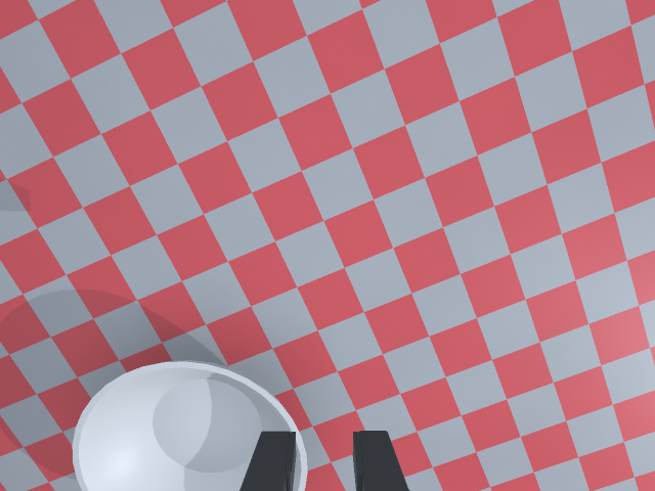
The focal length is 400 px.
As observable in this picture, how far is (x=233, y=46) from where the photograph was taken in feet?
0.579

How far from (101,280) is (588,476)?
288mm

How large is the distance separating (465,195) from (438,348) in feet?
0.264

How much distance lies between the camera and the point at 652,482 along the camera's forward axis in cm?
23.2

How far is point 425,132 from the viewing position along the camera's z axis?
18.5 centimetres

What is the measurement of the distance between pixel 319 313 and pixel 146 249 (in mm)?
92

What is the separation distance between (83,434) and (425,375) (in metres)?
0.170

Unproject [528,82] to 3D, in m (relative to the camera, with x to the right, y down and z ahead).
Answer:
(0.089, -0.073, 0.179)

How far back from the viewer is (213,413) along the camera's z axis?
0.217 meters

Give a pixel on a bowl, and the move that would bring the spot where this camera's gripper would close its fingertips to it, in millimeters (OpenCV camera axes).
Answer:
(177, 430), offset (-81, 37, 91)

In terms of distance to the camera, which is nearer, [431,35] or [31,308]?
[431,35]

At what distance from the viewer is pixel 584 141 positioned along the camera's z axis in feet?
0.609

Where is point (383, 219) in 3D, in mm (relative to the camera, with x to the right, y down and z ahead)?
(27, -13, 195)

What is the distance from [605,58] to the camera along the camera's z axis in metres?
0.177

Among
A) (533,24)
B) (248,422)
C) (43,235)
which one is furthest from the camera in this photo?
(248,422)

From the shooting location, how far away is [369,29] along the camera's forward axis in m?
0.174

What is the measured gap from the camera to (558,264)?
20.0 centimetres

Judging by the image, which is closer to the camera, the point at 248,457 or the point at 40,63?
the point at 40,63
